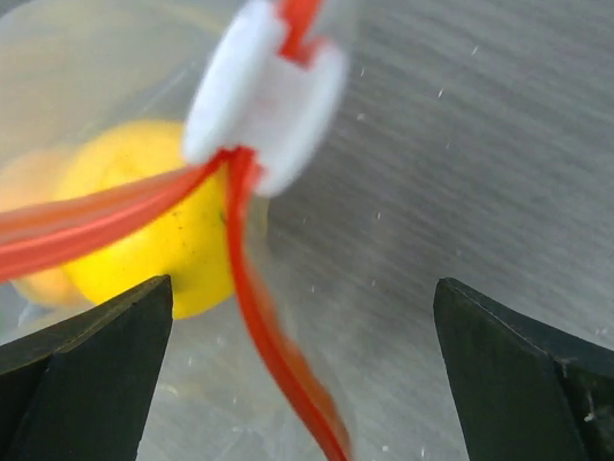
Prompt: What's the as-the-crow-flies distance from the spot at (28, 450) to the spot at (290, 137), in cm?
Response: 8.6 cm

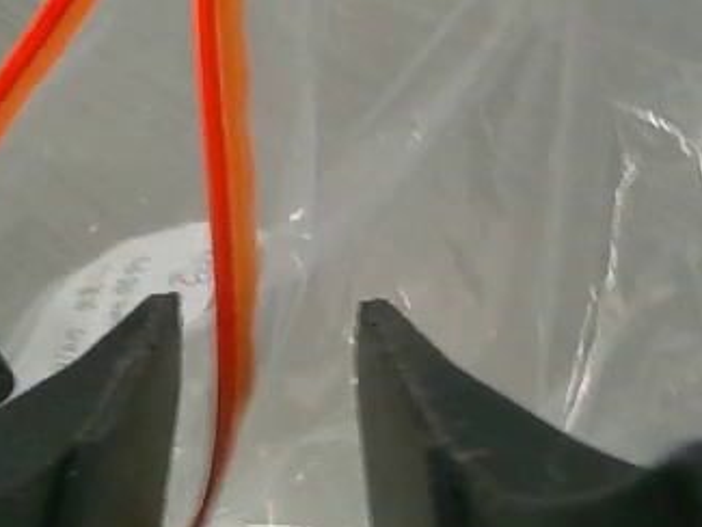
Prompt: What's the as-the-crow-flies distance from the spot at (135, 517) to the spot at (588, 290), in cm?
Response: 21.9 cm

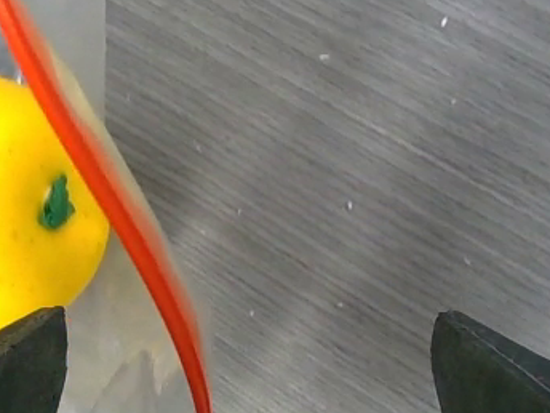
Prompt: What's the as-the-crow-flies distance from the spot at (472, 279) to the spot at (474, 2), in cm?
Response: 9.4 cm

